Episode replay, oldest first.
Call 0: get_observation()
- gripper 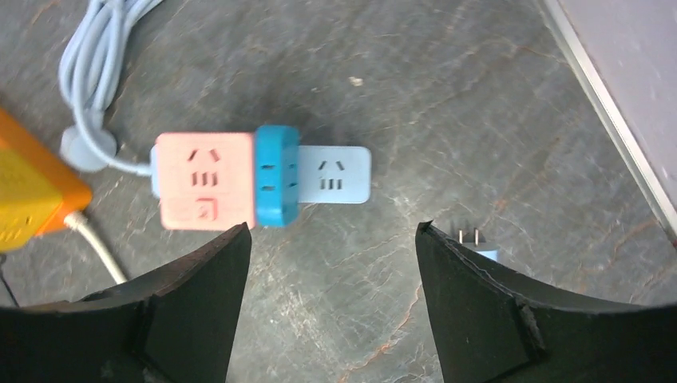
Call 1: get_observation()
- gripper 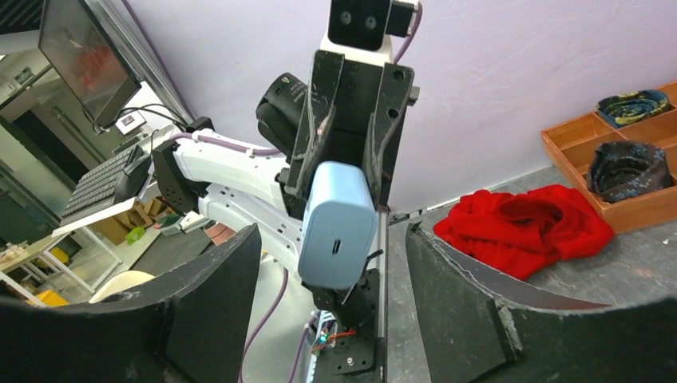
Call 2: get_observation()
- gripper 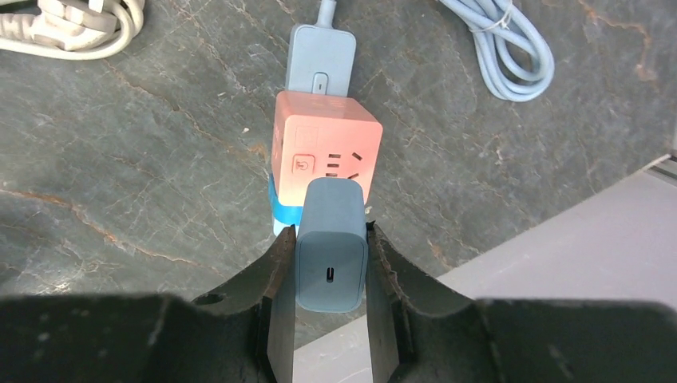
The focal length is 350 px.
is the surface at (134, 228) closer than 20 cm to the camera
No.
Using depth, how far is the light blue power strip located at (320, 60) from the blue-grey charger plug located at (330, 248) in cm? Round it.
16
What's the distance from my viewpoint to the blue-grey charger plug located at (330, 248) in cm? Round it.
12
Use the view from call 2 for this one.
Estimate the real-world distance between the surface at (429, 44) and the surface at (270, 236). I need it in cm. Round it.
22
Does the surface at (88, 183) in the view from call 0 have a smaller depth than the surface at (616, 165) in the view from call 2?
Yes.
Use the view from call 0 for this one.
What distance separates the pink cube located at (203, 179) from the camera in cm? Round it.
21
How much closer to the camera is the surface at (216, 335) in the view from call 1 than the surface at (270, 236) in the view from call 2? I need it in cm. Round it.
24
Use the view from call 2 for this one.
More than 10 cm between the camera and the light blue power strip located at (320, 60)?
Yes.
